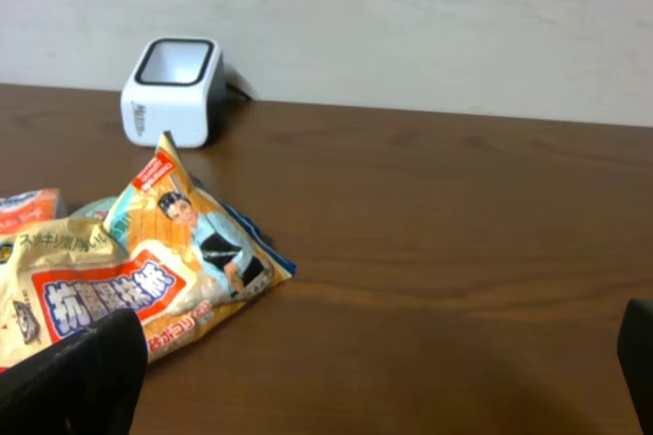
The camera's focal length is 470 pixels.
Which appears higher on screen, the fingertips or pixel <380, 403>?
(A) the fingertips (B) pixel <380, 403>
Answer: (A) the fingertips
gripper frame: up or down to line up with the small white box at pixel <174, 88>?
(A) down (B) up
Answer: (A) down
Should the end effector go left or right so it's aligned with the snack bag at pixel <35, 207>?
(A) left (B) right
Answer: (A) left
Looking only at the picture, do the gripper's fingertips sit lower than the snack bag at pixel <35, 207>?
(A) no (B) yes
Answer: (B) yes
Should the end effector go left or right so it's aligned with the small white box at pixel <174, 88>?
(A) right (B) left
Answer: (B) left
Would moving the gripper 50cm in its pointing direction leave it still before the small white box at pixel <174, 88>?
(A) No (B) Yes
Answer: (A) No
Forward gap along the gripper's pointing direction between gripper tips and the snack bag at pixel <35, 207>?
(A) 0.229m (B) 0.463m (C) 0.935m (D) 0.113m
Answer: (A) 0.229m
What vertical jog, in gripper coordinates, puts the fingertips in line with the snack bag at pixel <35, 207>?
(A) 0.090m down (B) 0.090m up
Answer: (A) 0.090m down
